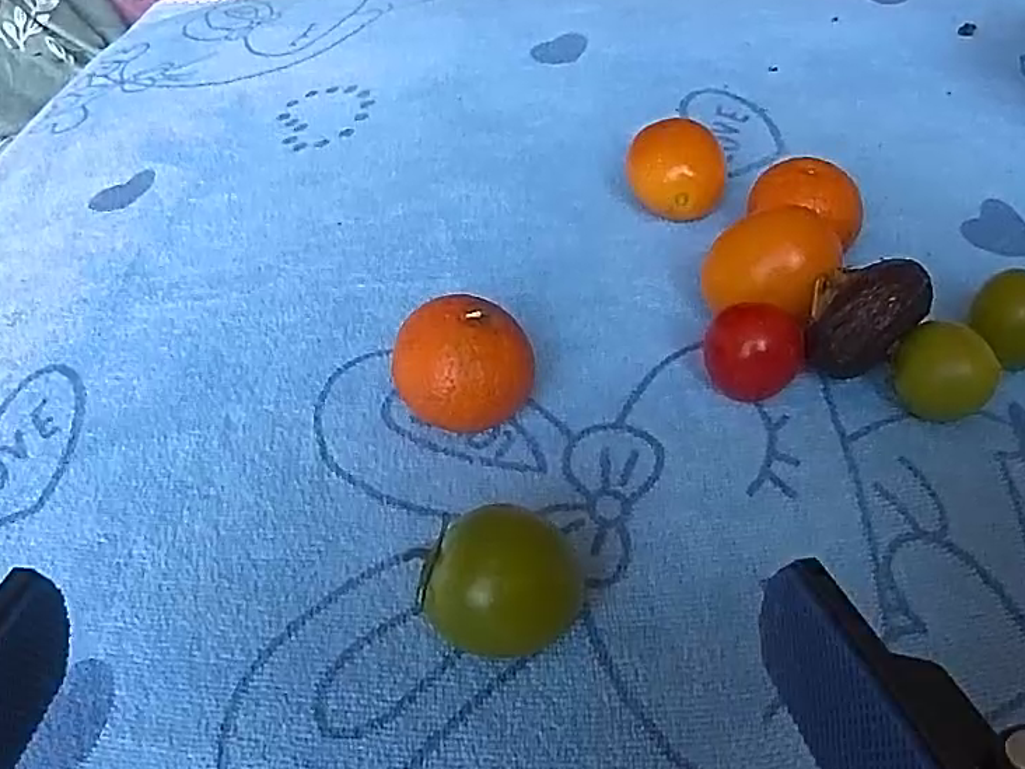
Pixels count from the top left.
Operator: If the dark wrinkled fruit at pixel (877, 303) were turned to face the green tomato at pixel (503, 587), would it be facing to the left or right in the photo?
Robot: left
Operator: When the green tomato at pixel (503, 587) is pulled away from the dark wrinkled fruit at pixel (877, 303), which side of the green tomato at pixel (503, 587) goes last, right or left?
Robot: right
